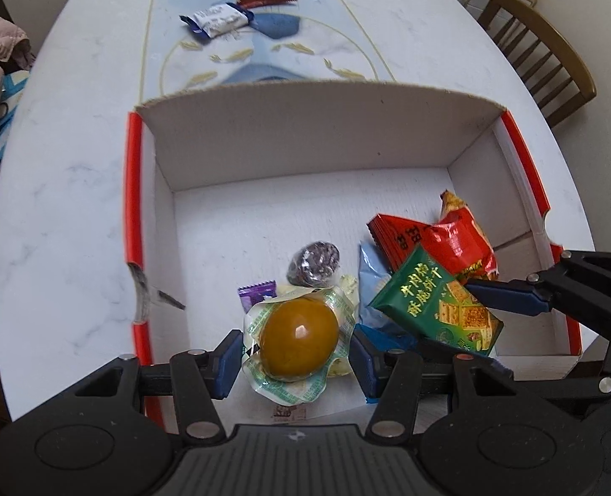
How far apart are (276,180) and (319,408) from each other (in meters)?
0.192

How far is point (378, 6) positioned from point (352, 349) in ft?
1.730

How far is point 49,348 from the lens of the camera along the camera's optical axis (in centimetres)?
19.5

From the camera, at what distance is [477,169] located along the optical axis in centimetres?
26.0

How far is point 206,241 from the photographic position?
245 mm

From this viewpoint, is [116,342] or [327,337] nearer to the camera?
[327,337]

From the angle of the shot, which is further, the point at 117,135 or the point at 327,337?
the point at 117,135

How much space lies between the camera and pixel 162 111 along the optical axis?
162 mm

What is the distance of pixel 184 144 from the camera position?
7.80 inches

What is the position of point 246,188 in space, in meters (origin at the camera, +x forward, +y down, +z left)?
(0.262, -0.051, 0.050)

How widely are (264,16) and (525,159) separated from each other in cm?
36.4

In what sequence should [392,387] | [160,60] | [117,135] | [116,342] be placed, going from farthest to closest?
[160,60]
[117,135]
[116,342]
[392,387]

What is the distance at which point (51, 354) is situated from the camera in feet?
0.638

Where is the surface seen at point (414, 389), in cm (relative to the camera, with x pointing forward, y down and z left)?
(7.5, 3.7, -2.9)

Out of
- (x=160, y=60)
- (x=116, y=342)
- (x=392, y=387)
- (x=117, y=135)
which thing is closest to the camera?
(x=392, y=387)

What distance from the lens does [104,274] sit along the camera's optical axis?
22.4 cm

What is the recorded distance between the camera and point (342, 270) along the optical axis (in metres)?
0.256

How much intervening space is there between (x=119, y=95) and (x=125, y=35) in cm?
13.0

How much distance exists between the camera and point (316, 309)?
0.141 m

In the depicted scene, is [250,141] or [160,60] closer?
[250,141]

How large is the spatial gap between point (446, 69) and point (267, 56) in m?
0.253

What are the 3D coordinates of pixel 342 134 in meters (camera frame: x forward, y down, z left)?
(0.229, -0.087, -0.028)

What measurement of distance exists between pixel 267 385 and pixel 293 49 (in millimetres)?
359
